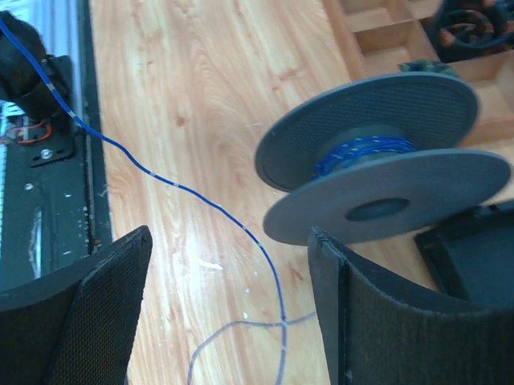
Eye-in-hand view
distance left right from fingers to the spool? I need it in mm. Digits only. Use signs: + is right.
97
